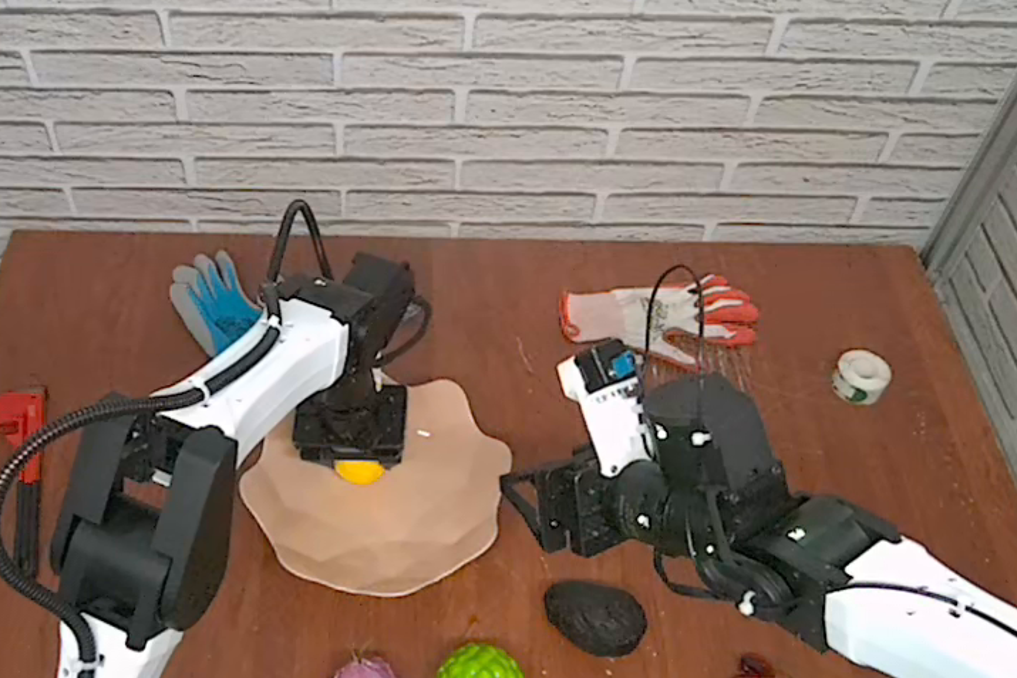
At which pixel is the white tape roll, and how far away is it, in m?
(859, 374), 1.101 m
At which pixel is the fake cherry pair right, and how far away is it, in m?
(753, 673), 0.896 m
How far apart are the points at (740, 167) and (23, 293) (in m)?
0.85
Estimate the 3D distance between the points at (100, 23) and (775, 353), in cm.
81.0
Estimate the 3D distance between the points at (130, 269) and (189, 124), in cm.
19.4
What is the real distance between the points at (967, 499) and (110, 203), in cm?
99.7
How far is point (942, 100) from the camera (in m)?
1.13
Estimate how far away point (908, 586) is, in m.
0.56
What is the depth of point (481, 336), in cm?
116.5
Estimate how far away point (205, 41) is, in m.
1.07
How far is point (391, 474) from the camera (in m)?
1.01
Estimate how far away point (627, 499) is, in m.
0.72
